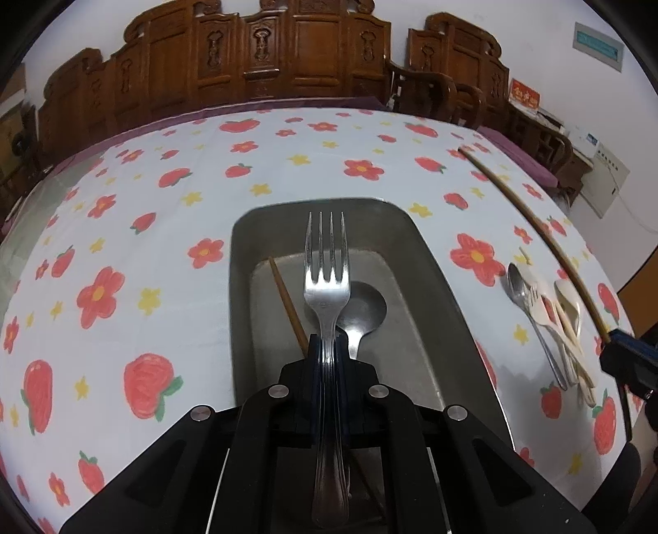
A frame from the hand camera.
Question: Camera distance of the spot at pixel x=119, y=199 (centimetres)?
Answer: approx. 25.6 cm

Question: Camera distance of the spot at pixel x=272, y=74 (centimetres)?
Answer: approx. 83.0 cm

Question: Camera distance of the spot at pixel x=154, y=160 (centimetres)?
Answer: approx. 32.2 cm

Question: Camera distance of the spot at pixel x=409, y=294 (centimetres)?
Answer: approx. 18.3 cm

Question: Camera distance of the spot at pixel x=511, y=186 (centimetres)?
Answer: approx. 35.8 cm

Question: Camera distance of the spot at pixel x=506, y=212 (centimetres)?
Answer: approx. 29.6 cm

